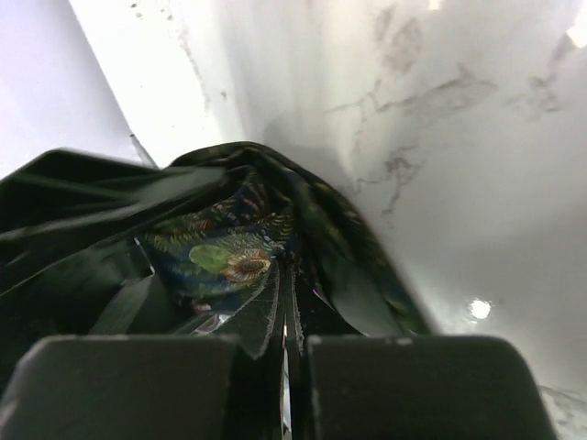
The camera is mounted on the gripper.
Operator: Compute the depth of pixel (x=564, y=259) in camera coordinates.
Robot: 66 mm
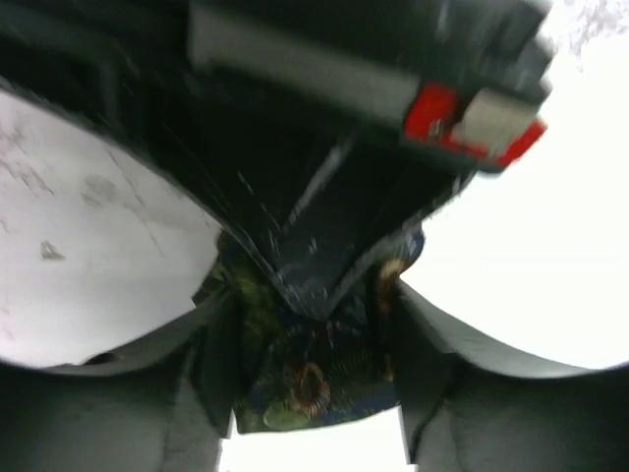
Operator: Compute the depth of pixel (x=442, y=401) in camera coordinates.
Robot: 80 mm
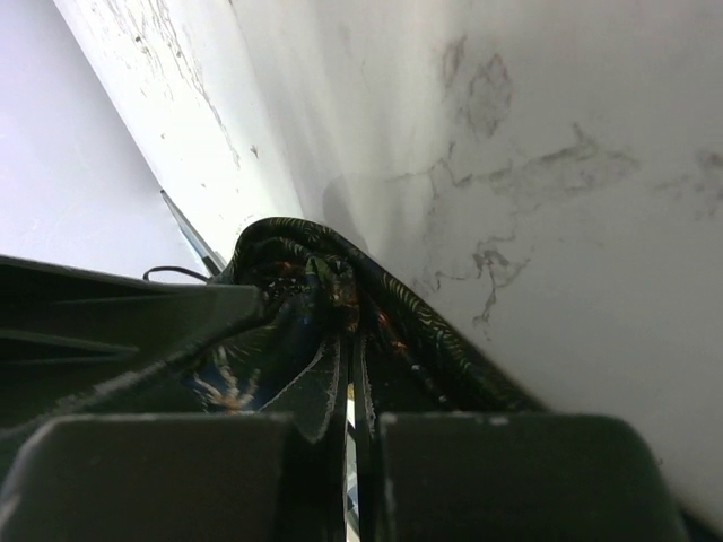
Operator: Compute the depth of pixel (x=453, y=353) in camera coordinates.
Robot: 98 mm
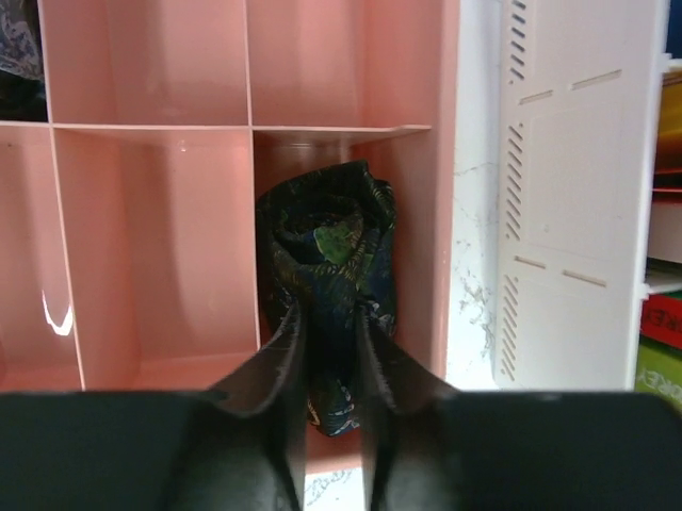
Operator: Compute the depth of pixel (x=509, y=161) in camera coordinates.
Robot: 223 mm
